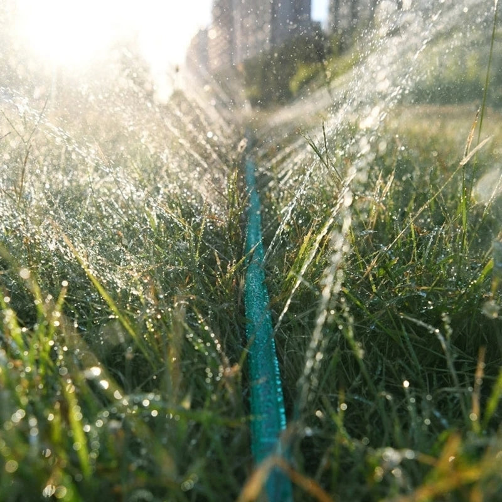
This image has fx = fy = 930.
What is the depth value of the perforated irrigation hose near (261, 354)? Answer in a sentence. The perforated irrigation hose near (261, 354) sits 1113 mm from the camera.
